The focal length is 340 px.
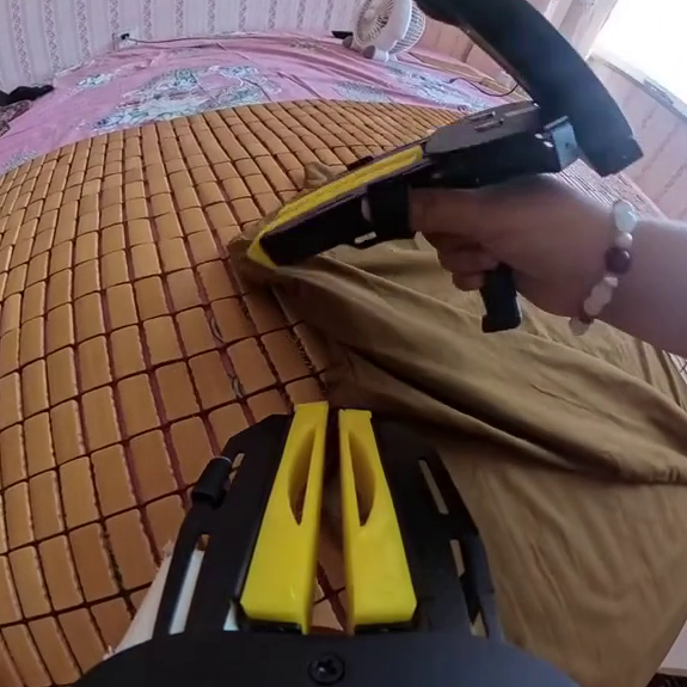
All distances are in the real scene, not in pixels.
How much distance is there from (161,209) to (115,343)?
15.3cm

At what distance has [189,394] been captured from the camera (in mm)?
188

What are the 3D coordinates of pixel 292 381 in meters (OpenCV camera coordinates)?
(-0.032, 0.023, 0.209)

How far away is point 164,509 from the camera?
0.148 metres

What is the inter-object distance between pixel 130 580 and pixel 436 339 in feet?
0.808

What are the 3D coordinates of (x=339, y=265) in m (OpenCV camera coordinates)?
(-0.003, -0.060, 0.258)

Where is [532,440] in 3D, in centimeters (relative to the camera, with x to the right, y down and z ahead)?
(13.6, 6.5, 21.2)

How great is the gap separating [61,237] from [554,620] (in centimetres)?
50.0

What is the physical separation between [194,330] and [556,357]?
0.293 metres

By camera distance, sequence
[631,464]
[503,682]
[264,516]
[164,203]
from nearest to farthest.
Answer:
[503,682]
[264,516]
[631,464]
[164,203]

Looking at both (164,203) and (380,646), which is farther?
(164,203)

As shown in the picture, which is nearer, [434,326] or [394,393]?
[394,393]

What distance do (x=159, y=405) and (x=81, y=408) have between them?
0.053m

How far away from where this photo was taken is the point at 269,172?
34.1 centimetres

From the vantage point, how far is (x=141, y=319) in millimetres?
211

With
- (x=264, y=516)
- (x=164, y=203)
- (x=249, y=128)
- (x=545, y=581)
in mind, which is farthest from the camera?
(x=249, y=128)

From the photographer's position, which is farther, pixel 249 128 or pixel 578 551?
pixel 249 128

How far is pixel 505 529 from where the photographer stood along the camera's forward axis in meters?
0.175

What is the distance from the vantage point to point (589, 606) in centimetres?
14.8

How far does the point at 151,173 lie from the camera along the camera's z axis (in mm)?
318

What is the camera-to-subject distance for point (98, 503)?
0.460 feet

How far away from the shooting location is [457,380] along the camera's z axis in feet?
0.730

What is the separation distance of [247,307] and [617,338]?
369 mm
